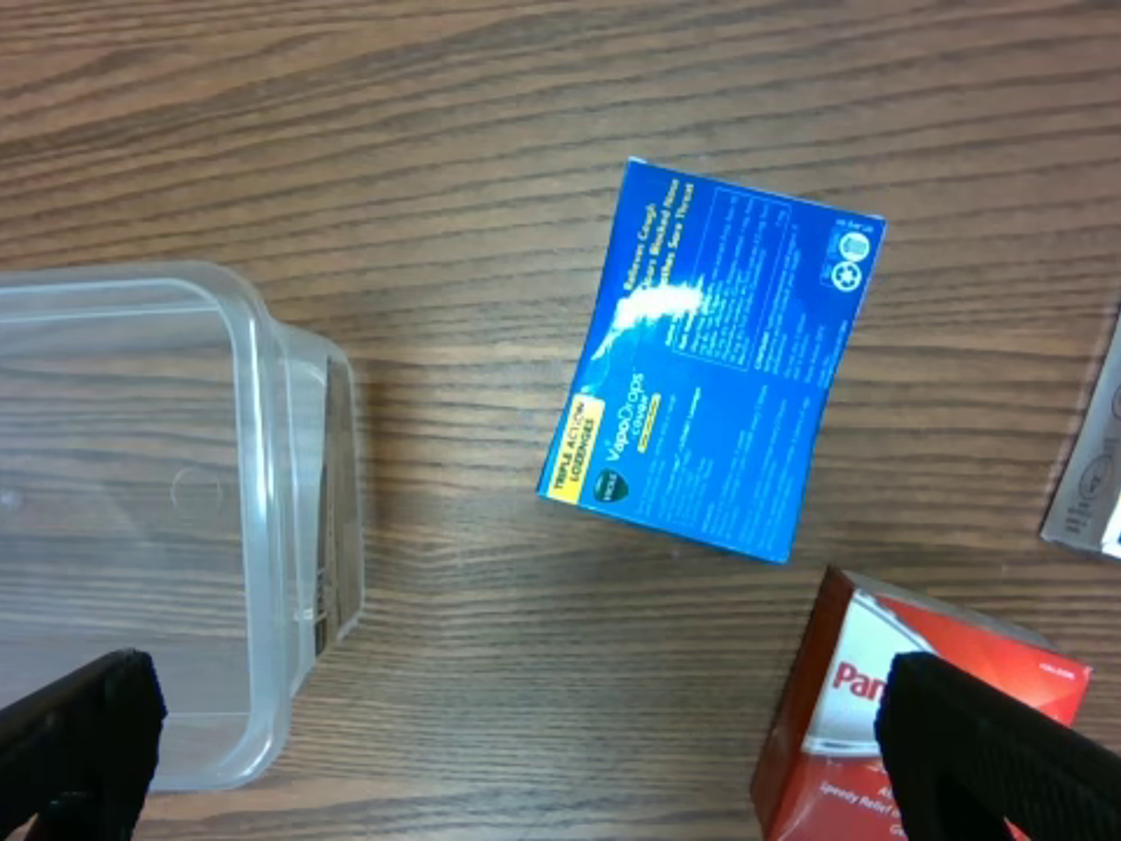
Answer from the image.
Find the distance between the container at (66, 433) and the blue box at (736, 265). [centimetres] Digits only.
26.2
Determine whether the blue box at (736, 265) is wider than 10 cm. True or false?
false
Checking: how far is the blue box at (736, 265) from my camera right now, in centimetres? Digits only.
23.5
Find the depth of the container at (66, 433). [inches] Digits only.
11.9
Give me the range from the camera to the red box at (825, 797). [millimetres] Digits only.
231
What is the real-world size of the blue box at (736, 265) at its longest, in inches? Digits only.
4.3
